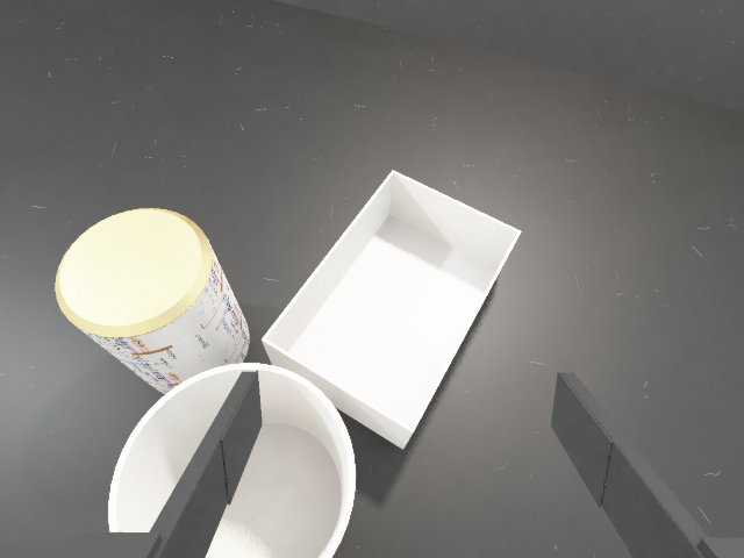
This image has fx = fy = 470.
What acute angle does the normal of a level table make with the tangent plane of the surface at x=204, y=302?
0 degrees
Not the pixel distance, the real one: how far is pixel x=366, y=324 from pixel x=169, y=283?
14.8 centimetres
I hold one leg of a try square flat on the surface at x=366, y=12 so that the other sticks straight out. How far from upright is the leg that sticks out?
90 degrees
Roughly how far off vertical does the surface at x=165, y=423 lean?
2 degrees
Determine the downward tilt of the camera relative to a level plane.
61 degrees
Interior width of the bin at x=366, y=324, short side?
9.7 centimetres
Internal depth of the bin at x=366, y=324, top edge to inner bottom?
5.0 centimetres
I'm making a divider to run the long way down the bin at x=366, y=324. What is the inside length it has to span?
15.2 centimetres
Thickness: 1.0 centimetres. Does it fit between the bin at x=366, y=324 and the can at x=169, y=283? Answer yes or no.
yes
